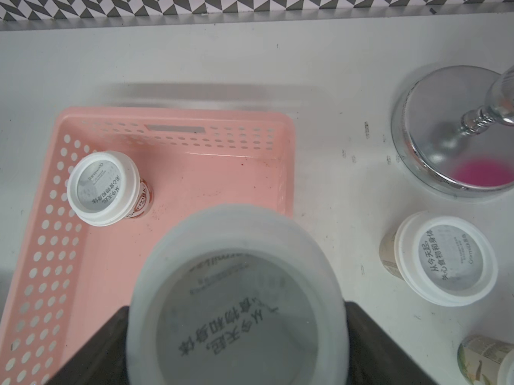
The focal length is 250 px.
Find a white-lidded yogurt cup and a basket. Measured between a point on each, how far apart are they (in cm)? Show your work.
White-lidded yogurt cup: at (437, 252), depth ≈ 21.9 cm
Basket: at (211, 158), depth ≈ 32.8 cm
Offset across the image ≈ 21.2 cm
Depth offset = 32.8 − 21.9 = 10.9 cm
Total distance = √(offset across the image² + depth offset²) = √(21.2² + 10.9²) = 23.8 cm
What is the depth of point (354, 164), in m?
0.31
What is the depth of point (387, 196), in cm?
30.1
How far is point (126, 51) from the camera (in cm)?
40.0
